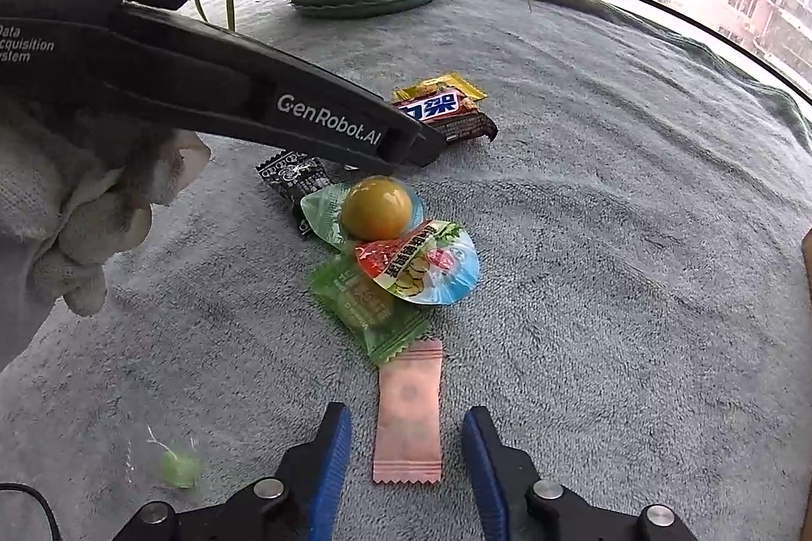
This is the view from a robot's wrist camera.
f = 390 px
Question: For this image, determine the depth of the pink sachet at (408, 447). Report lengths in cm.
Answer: around 12.1cm

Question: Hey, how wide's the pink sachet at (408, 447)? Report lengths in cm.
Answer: around 2.0cm

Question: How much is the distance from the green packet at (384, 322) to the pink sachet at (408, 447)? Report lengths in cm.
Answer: around 4.5cm

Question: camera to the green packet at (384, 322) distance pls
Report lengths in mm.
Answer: around 139mm

